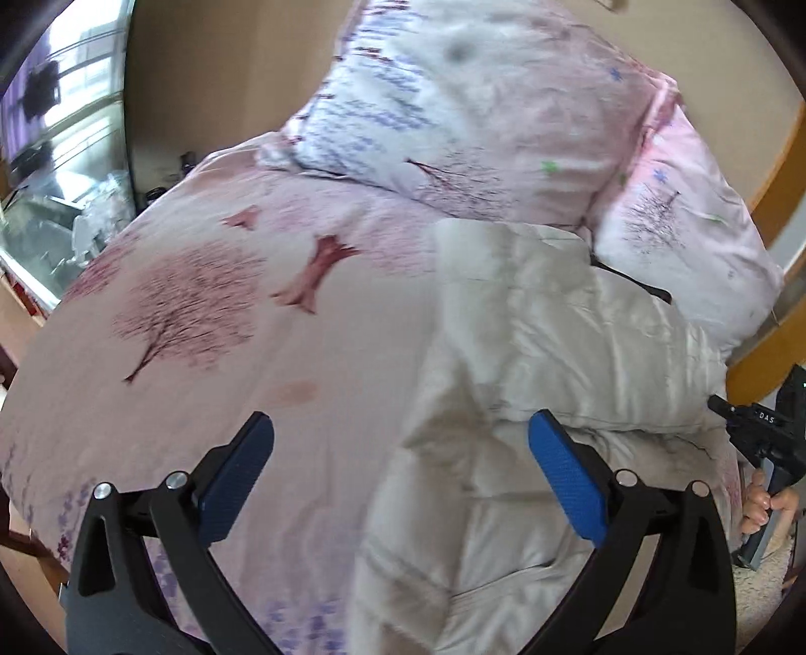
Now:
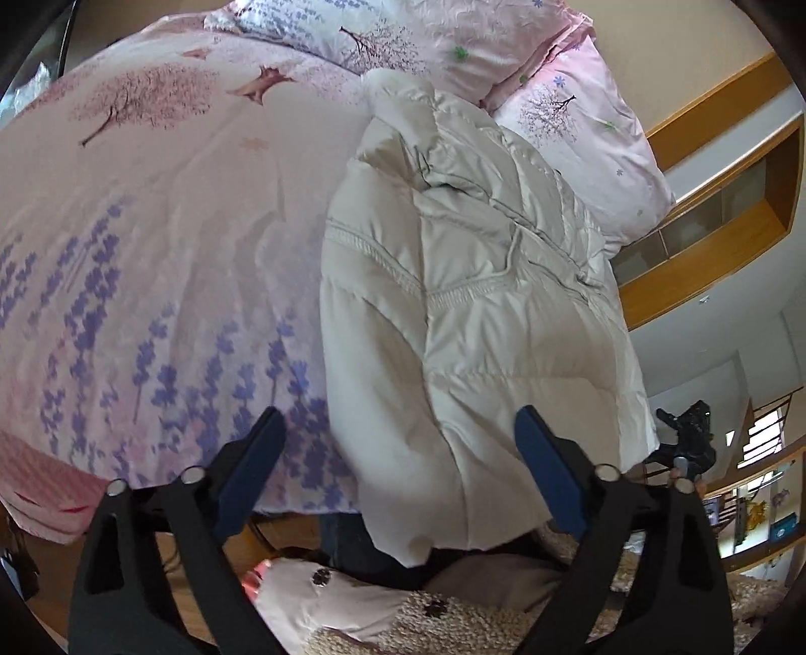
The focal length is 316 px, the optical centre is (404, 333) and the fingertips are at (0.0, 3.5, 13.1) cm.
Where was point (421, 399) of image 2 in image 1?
out of view
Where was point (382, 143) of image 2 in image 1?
[438, 400]
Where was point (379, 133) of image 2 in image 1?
[438, 373]
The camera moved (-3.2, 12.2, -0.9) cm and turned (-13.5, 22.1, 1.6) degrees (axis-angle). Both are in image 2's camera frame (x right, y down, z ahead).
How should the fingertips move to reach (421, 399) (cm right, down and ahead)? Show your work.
Match in image 1: out of view, so can't triangulate
Depth ≈ 12.2 cm
Right of the camera = (x − centre x) × depth ÷ focal length = (421 − 404) × 12.2 ÷ 316 = 0.7 cm
Down from the camera = (y − centre y) × depth ÷ focal length = (399 − 333) × 12.2 ÷ 316 = 2.5 cm
From the fingertips = (right, down, depth) − fingertips = (0.7, 2.5, 12.2) − (0.0, 3.5, 13.1) = (0.7, -1.0, -0.9) cm
Between the fingers? maybe
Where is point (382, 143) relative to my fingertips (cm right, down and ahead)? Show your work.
Match in image 1: (438, 400)
Lens distortion: too large to triangulate
Depth ≈ 18.4 cm
Right of the camera ≈ -1.5 cm
Down from the camera ≈ -12.7 cm
From the fingertips = (right, down, depth) − fingertips = (-1.5, -12.7, 18.4) − (0.0, 3.5, 13.1) = (-1.5, -16.2, 5.3) cm
Between the fingers? no
